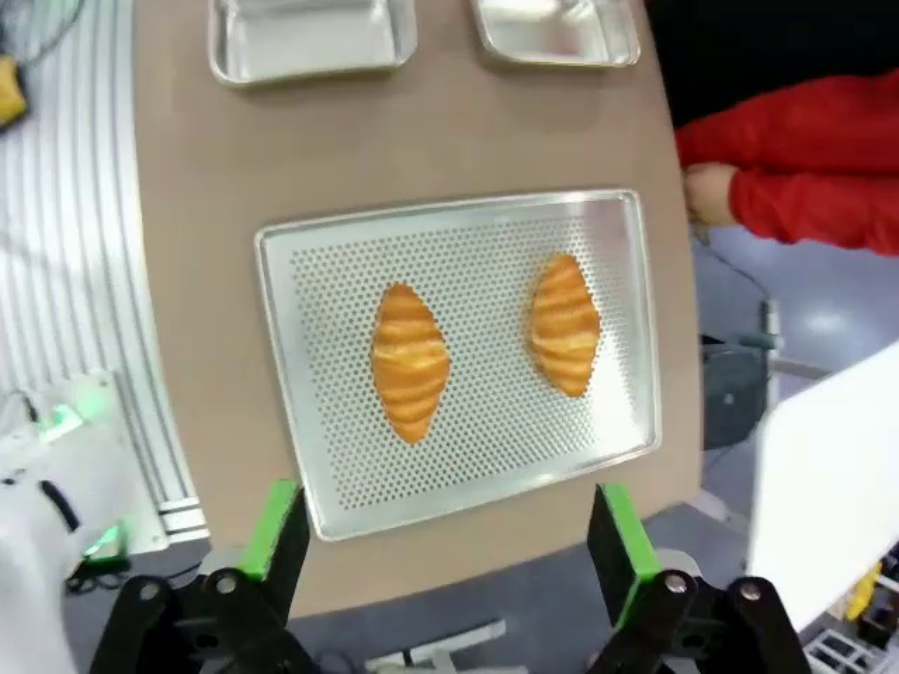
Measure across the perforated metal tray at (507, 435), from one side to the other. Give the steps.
Real span ≈ 30.9 cm
Edge pixels: (444, 203), (485, 501)
Apparent span = √((485 - 444)² + (501 - 203)²) = 301 px
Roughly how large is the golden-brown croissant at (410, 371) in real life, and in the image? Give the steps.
Real span ≈ 14.4 cm
Edge pixels: (410, 288), (410, 443)
Apparent span = 443 - 288 = 155 px
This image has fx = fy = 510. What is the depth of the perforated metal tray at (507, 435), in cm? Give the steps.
Distance = focal length × real span / apparent span = 510 × 30.9 / 301 = 52.4 cm
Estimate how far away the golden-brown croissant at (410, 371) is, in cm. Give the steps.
Distance = focal length × real span / apparent span = 510 × 14.4 / 155 = 47.4 cm
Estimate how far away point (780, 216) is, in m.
0.50
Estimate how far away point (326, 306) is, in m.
0.46
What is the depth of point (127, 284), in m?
0.52
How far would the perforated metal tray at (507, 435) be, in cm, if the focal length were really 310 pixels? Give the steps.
Distance = focal length × real span / apparent span = 310 × 30.9 / 301 = 31.8 cm
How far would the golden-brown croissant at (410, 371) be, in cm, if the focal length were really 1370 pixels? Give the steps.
Distance = focal length × real span / apparent span = 1370 × 14.4 / 155 = 127.3 cm
